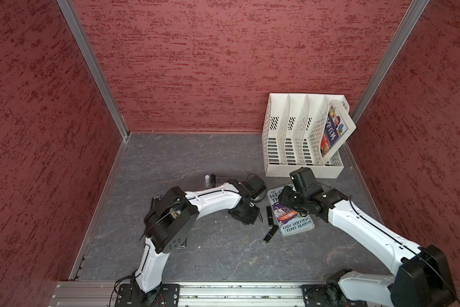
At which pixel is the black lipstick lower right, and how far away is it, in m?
(267, 238), 0.872 m
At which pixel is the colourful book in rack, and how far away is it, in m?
(336, 126), 0.970 m
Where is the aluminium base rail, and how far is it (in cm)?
(244, 299), 75.8 cm
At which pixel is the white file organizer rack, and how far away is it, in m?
(291, 132), 1.190 m
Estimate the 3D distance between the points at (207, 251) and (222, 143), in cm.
54.8
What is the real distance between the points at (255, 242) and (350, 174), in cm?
56.9
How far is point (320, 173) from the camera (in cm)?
103.6
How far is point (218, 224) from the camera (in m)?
0.917
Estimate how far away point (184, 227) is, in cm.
50.1
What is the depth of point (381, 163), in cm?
99.7
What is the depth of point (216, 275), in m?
0.803
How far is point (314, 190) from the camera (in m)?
0.654
